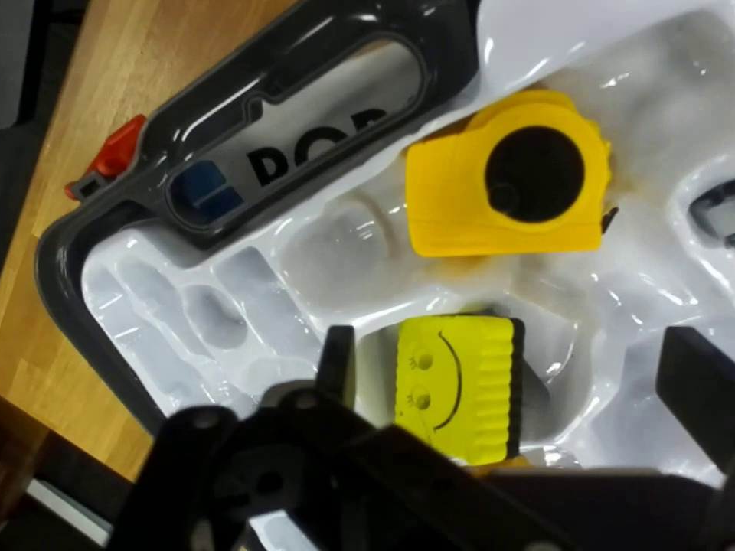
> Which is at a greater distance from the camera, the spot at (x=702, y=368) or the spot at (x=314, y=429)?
The spot at (x=702, y=368).
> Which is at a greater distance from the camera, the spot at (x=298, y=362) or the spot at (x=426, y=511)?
The spot at (x=298, y=362).
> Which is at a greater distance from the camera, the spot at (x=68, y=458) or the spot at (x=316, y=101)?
The spot at (x=68, y=458).
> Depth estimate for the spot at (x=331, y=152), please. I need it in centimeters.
Roughly 18.4 cm.
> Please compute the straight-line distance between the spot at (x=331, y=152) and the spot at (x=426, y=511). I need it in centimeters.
Roughly 12.9 cm.
